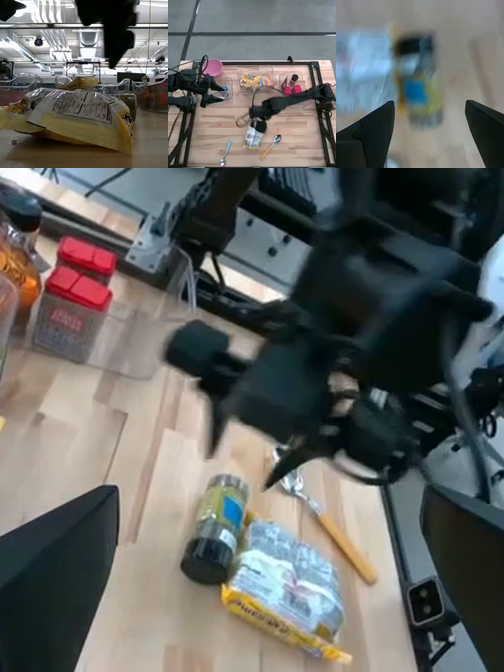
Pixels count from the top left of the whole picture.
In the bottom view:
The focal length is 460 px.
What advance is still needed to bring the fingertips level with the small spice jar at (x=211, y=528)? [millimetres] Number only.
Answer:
262
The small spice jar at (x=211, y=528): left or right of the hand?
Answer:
left
